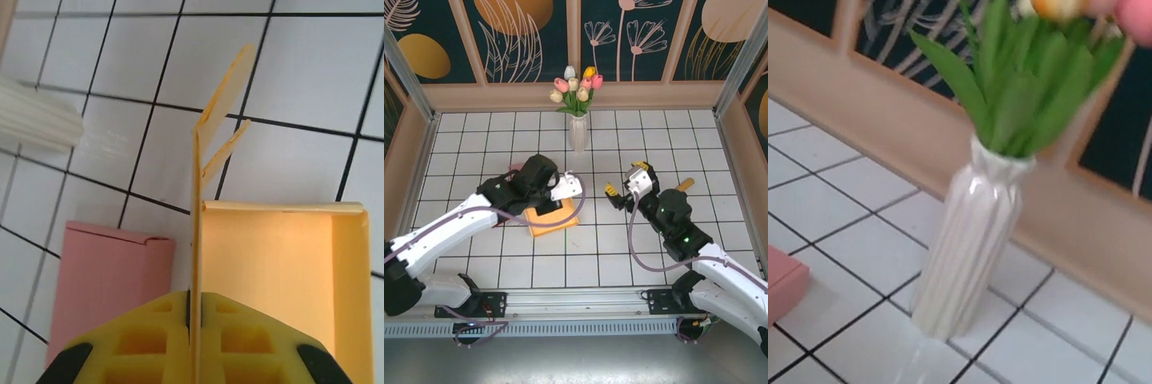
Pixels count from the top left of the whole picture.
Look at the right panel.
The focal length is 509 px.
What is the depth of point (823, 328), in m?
0.427
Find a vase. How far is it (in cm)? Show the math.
Location: (965, 247)
Edge pixels: (935, 231), (1000, 254)
Size in the image = √((1000 - 935)² + (254 - 231)²) = 69 px
Actual size ≈ 5.5 cm
Distance = focal length × actual size / size in the image = 509 × 5.5 / 69 = 40.6 cm
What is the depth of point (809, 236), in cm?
52.3
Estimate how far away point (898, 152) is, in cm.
71.5
